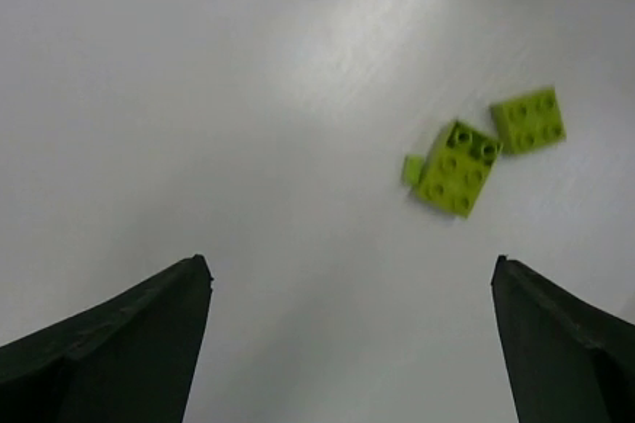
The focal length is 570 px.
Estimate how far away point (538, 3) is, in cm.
32.2
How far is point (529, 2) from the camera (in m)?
0.321
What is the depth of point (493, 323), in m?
0.345
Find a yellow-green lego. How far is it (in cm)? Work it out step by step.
Location: (529, 121)
Endpoints: (499, 132), (560, 112)
Apparent size = sqrt((560 - 499)^2 + (132 - 112)^2) = 64 px
Actual size: about 3.5 cm
Depth = focal length * actual size / apparent size = 570 * 3.5 / 64 = 31.2 cm
